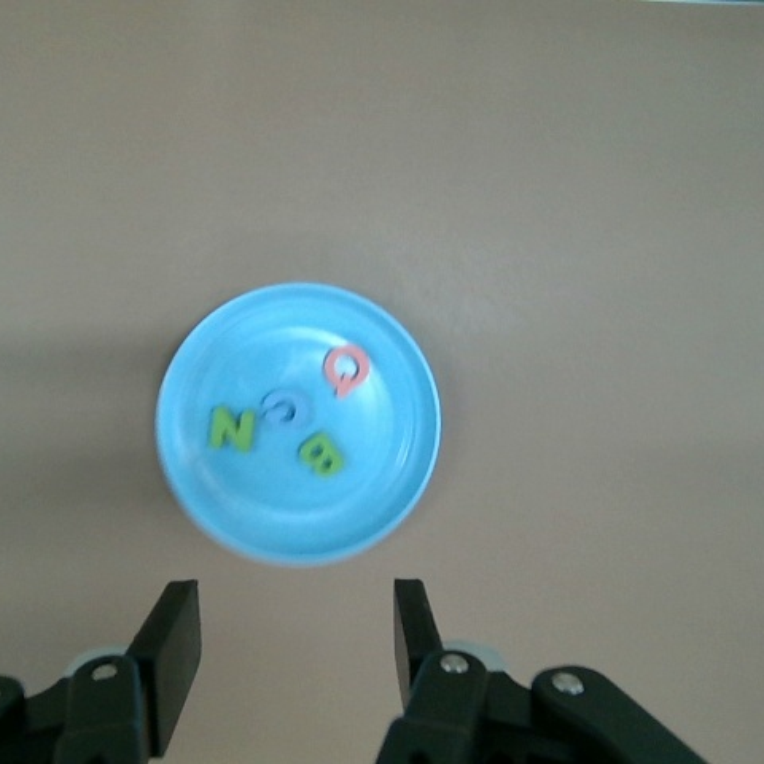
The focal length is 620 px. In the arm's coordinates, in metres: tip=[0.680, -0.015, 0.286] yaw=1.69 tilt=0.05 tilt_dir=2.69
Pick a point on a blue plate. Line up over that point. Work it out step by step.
Blue plate: pixel (296, 422)
Where the gripper would land: (306, 437)
Offset right in the picture ≈ -0.007 m
Offset up in the picture ≈ 0.011 m
Picture right, in the arm's axes = (cos(yaw), sin(yaw)) = (cos(1.69), sin(1.69)) = (-0.119, 0.993)
Picture up, in the arm's axes = (-sin(yaw), cos(yaw)) = (-0.993, -0.119)
Move = offset right × picture right + offset up × picture up = -0.007 × (-0.119, 0.993) + 0.011 × (-0.993, -0.119) = (-0.010, -0.008) m
New position = tip + move = (0.680, -0.015) + (-0.010, -0.008) = (0.670, -0.023) m
Distance to move = √((-0.010)² + (-0.008)²) = 0.013 m
Lined up to begin with (within 0.02 m)? 0.013 < 0.02, so yes
